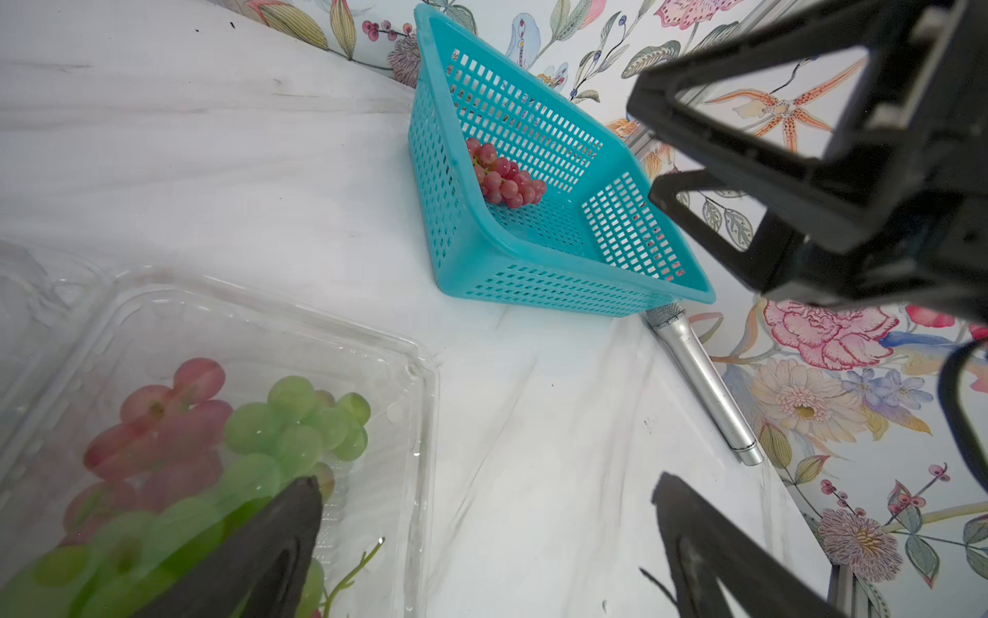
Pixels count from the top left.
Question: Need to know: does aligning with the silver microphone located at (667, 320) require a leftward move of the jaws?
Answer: No

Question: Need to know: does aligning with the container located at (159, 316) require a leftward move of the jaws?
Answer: Yes

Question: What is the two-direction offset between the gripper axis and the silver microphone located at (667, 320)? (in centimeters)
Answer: right by 24.2 and down by 14.7

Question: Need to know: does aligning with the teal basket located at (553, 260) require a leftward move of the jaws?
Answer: No

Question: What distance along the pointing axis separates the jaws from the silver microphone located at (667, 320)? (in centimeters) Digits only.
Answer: 34.7

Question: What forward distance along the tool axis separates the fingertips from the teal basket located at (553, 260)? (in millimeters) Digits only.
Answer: 145

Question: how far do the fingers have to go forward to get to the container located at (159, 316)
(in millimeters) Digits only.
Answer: 90

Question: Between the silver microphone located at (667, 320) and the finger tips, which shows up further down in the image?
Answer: The finger tips

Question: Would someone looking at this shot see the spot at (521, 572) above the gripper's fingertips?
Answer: No

